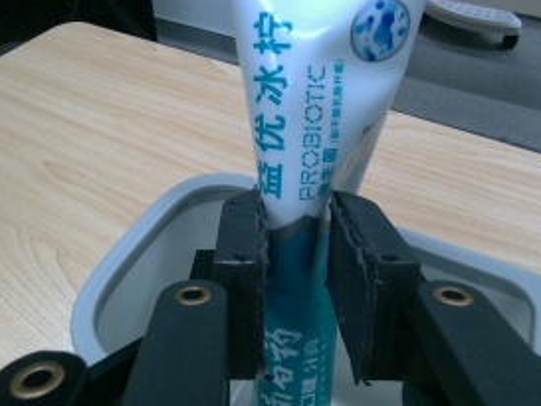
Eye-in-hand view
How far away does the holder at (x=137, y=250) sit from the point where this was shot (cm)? Looks like 13.1 cm.
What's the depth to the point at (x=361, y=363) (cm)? Roughly 7.8 cm.
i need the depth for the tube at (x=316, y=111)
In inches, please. Estimated at 3.2 in.
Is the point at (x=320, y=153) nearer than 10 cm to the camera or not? yes
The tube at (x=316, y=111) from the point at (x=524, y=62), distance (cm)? I'd say 177.7 cm.
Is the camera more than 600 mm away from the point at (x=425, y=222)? no
